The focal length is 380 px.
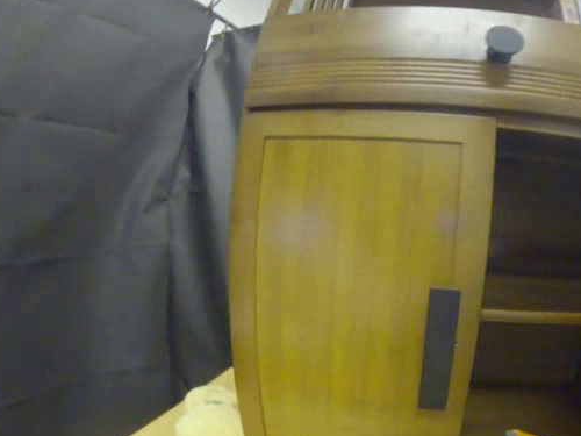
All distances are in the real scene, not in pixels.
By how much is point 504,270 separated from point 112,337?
3.813 ft

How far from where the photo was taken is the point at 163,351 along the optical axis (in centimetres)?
121.1

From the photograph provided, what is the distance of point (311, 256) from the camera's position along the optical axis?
38.8 centimetres

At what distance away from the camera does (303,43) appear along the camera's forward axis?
39.7 centimetres

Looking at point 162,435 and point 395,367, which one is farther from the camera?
point 162,435

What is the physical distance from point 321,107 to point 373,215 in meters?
0.15

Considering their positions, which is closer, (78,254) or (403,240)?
(403,240)

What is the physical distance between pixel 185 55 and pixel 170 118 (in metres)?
0.34

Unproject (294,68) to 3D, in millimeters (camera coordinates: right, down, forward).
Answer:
(-5, -195, 398)

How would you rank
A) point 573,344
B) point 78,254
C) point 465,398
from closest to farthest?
1. point 465,398
2. point 573,344
3. point 78,254

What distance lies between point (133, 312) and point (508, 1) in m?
1.47

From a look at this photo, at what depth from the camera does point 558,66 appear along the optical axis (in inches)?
11.55

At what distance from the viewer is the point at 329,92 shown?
382 millimetres

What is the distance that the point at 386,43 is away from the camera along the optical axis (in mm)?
362

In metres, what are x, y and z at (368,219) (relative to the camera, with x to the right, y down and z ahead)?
(0.078, 0.001, 0.367)

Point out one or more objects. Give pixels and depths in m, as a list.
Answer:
- shoe cabinet [463, 73]: 0.332 m

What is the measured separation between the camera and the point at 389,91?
359mm

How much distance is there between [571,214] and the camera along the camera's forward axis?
0.57m
